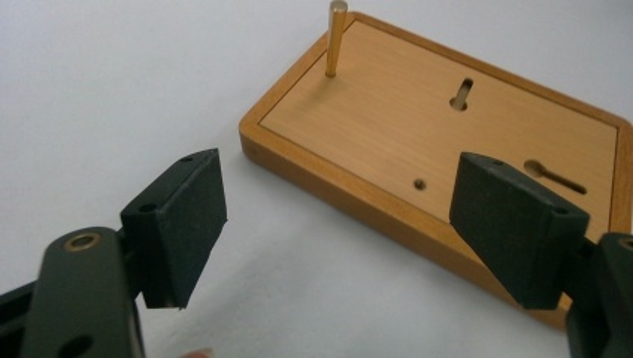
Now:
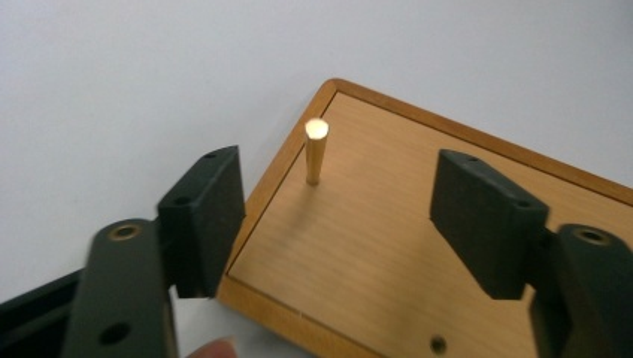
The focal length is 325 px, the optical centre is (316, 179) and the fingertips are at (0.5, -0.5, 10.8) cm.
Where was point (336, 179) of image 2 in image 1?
[351, 76]
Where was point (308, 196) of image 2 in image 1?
[325, 83]
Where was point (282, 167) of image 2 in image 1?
[307, 63]
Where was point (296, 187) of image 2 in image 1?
[316, 76]
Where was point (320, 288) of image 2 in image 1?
[330, 140]
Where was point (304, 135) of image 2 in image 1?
[326, 45]
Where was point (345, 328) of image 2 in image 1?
[348, 166]
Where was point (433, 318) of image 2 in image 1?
[418, 168]
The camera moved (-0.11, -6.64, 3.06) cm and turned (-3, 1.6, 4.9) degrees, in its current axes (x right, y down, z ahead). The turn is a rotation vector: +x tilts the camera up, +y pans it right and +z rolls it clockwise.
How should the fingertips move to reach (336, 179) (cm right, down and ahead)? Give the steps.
Match in image 1: (351, 76)
Lens distortion: small
With the camera's turn undone = (351, 76) rotated by (3, -1.6, -4.9) degrees = (333, 55)
Parallax in y = 55 - 179 = -124 px
Pixels from centre = 55 - 179 = -124 px
Depth = (focal length * move down - pixels from centre * move ahead) / parallax = (325 * (-6.64) - (-124) * 3.06) / (-124) = (-2158 - (-379.44)) / (-124) = -1778.56 / (-124) = 14.3 cm
Right of the camera = (x - centre x) * depth / focal length = (336 - 316) * 14.3 / 325 = 0.9 cm
Down from the camera = (y - centre y) * depth / focal length = (179 - 179) * 14.3 / 325 = 0.0 cm
Offset = (right, down, depth) - fingertips = (0.9, 0.0, 14.3) - (0.5, -0.5, 10.8) = (0.4, 0.5, 3.5) cm
Between the fingers? no
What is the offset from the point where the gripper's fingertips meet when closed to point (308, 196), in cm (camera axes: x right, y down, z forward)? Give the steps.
Match in image 1: (325, 83)
Lens distortion: small
With the camera's turn undone = (325, 83) rotated by (3, -1.6, -4.9) degrees = (307, 64)
Parallax in y = 64 - 196 = -132 px
Pixels from centre = 64 - 179 = -115 px
Depth = (focal length * move down - pixels from centre * move ahead) / parallax = (325 * (-6.64) - (-115) * 3.06) / (-132) = (-2158 - (-351.9)) / (-132) = -1806.1 / (-132) = 13.7 cm
Right of the camera = (x - centre x) * depth / focal length = (308 - 316) * 13.7 / 325 = -0.3 cm
Down from the camera = (y - centre y) * depth / focal length = (196 - 179) * 13.7 / 325 = 0.7 cm
Offset = (right, down, depth) - fingertips = (-0.3, 0.7, 13.7) - (0.5, -0.5, 10.8) = (-0.8, 1.2, 2.9) cm
Between the fingers? no
